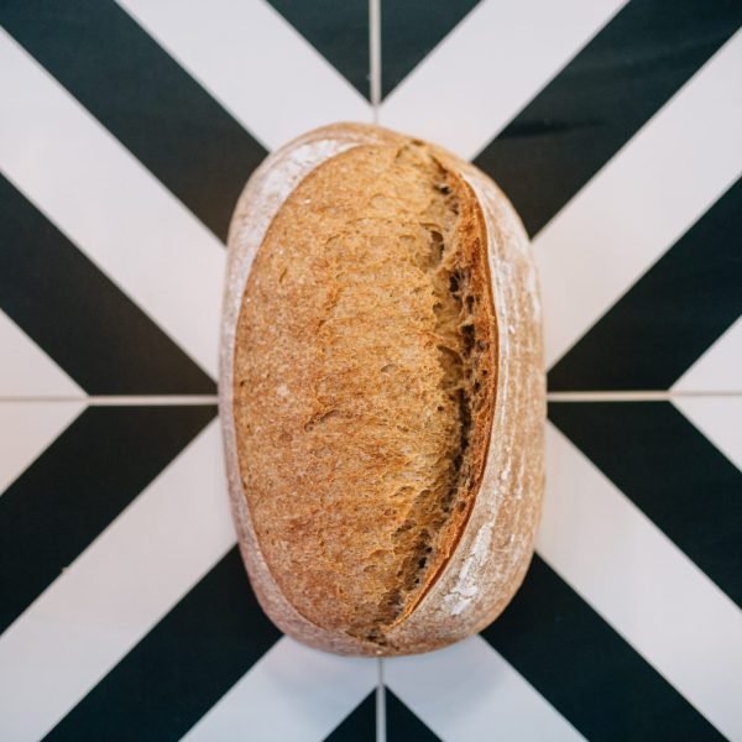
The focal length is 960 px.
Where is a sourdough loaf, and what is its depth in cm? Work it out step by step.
Pixel: (380, 392)
Endpoints: (365, 129), (395, 652)
Apparent size = sqrt((395 - 365)^2 + (652 - 129)^2) = 524 px
True size: about 24.7 cm
Depth = focal length * true size / apparent size = 960 * 24.7 / 524 = 45.3 cm
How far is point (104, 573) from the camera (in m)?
0.553
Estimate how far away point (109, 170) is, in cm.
55.7
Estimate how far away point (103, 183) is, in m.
0.557
